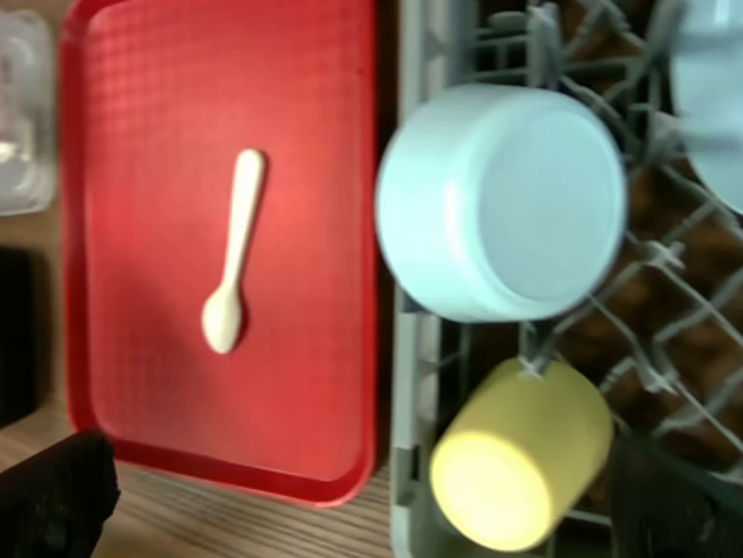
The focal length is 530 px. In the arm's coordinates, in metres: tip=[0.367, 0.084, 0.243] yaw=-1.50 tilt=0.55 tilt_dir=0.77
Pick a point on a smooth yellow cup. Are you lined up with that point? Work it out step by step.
Smooth yellow cup: pixel (521, 452)
Where the gripper would land: (511, 313)
Gap right in the image ≈ 0.016 m
Gap up in the image ≈ -0.047 m
Image right, in the arm's axes = (cos(yaw), sin(yaw)) = (cos(-1.50), sin(-1.50)) = (0.071, -0.997)
Image up, in the arm's axes = (-sin(yaw), cos(yaw)) = (0.997, 0.071)
Move = gap right × image right + gap up × image up = 0.016 × (0.071, -0.997) + (-0.047) × (0.997, 0.071) = (-0.046, -0.019) m
Target = tip + move = (0.367, 0.084) + (-0.046, -0.019) = (0.321, 0.065) m
Length of the move = √((-0.046)² + (-0.019)²) = 0.050 m
Lined up (within 0.02 m)? 0.050 ≥ 0.02, so no
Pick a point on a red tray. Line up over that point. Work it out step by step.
Red tray: pixel (220, 58)
Where the gripper would land: (511, 313)
Gap right in the image ≈ -0.221 m
Gap up in the image ≈ 0.189 m
Image right, in the arm's axes = (cos(yaw), sin(yaw)) = (cos(-1.50), sin(-1.50)) = (0.071, -0.997)
Image up, in the arm's axes = (-sin(yaw), cos(yaw)) = (0.997, 0.071)
Move = gap right × image right + gap up × image up = -0.221 × (0.071, -0.997) + 0.189 × (0.997, 0.071) = (0.173, 0.234) m
Target = tip + move = (0.367, 0.084) + (0.173, 0.234) = (0.540, 0.318) m
Length of the move = √(0.173² + 0.234²) = 0.291 m
Lined up before the move (within 0.02 m)? 0.291 ≥ 0.02, so no
